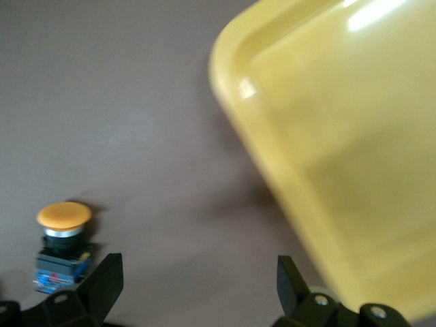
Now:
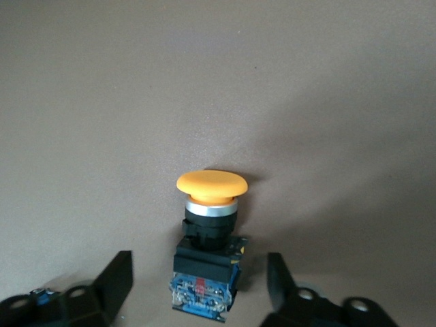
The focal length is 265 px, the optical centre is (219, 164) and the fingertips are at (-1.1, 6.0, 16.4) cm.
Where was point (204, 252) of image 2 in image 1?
[56, 257]
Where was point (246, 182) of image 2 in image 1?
[91, 213]
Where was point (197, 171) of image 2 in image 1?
[59, 203]
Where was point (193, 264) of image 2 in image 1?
[49, 264]
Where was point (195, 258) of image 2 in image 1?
[50, 261]
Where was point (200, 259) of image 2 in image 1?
[53, 262]
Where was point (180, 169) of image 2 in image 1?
[48, 198]
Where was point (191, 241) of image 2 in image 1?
[48, 250]
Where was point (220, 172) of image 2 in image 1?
[73, 206]
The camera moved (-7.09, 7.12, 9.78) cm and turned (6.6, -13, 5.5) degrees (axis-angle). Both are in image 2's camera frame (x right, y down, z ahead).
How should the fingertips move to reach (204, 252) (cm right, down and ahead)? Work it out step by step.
Same point in image 1: (56, 257)
Lens distortion: small
Without the rotation = (56, 257) rotated by (-6.6, 13, -5.5) degrees = (134, 293)
Parallax in x = 134 - 204 = -70 px
Pixels from centre = 134 - 219 = -85 px
Depth = (focal length * move right - pixels from centre * move ahead) / parallax = (265 * (-7.09) - (-85) * 9.78) / (-70) = (-1878.85 - (-831.3)) / (-70) = -1047.55 / (-70) = 15.0 cm
Right of the camera = (x - centre x) * depth / focal length = (204 - 219) * 15.0 / 265 = -0.8 cm
Down from the camera = (y - centre y) * depth / focal length = (252 - 164) * 15.0 / 265 = 5.0 cm
From the fingertips = (right, down, depth) - fingertips = (-0.8, 5.0, 15.0) - (-1.1, 6.0, 16.4) = (0.3, -1.0, -1.4) cm
Between the fingers? maybe
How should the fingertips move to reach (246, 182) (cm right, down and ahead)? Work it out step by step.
Same point in image 1: (91, 213)
Lens distortion: small
Without the rotation = (91, 213) rotated by (-6.6, 13, -5.5) degrees = (163, 249)
Parallax in x = 163 - 246 = -83 px
Pixels from centre = 163 - 219 = -56 px
Depth = (focal length * move right - pixels from centre * move ahead) / parallax = (265 * (-7.09) - (-56) * 9.78) / (-83) = (-1878.85 - (-547.68)) / (-83) = -1331.17 / (-83) = 16.0 cm
Right of the camera = (x - centre x) * depth / focal length = (246 - 219) * 16.0 / 265 = 1.6 cm
Down from the camera = (y - centre y) * depth / focal length = (182 - 164) * 16.0 / 265 = 1.1 cm
From the fingertips = (right, down, depth) - fingertips = (1.6, 1.1, 16.0) - (-1.1, 6.0, 16.4) = (2.7, -4.9, -0.4) cm
Between the fingers? no
